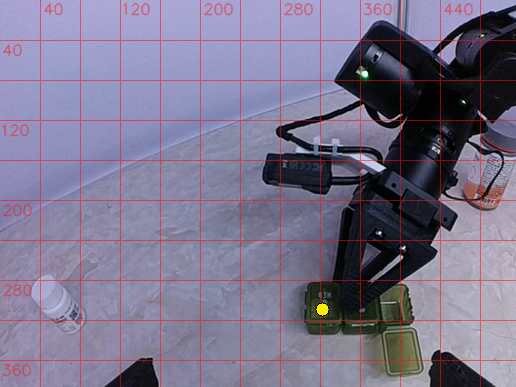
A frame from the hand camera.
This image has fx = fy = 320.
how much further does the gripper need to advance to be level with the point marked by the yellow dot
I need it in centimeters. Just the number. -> 12.6
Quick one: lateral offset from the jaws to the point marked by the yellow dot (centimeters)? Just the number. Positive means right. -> +2.5
